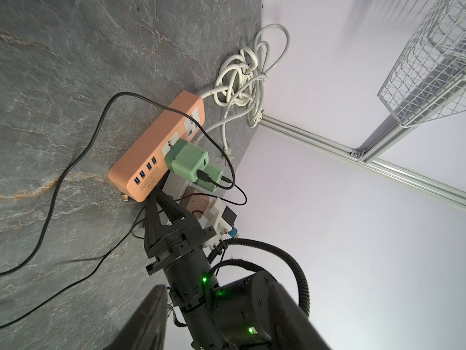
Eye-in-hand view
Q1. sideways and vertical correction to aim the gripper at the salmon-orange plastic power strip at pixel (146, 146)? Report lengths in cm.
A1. 8.2 left, 0.5 up

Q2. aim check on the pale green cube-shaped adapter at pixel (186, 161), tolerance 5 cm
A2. Yes

